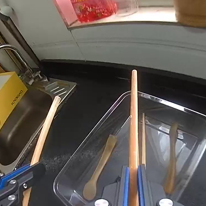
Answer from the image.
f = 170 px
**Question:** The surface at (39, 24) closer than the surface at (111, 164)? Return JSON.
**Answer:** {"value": false}

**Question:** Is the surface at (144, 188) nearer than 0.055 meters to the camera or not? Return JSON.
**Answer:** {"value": false}

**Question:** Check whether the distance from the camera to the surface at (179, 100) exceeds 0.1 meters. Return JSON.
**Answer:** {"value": true}

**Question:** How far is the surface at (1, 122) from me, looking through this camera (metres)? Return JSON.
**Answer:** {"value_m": 0.591}

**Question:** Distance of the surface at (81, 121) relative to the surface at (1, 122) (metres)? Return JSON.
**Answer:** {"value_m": 0.386}

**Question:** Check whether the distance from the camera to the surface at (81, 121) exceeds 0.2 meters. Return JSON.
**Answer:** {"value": true}

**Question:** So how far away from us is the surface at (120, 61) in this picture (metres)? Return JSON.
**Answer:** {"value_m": 0.460}

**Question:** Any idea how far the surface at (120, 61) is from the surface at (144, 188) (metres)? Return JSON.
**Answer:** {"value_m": 0.414}

